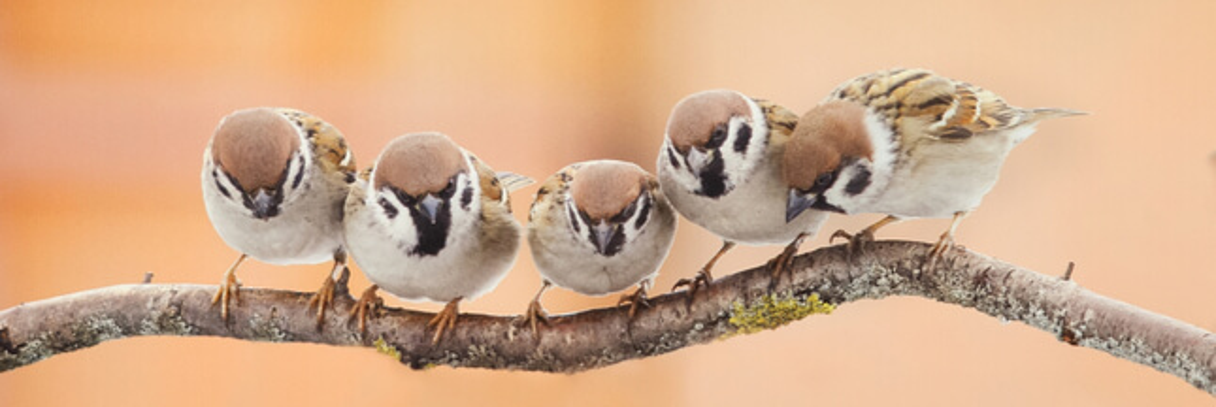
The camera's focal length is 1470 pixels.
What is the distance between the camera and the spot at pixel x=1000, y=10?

69.9cm

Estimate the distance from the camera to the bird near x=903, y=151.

56.7cm

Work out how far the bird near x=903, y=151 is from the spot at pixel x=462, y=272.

17.7cm

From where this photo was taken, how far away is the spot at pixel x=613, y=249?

56.2cm

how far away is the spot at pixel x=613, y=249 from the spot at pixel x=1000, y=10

25.4cm

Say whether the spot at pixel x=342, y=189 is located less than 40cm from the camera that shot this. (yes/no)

No

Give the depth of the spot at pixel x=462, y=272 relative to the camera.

57.6cm

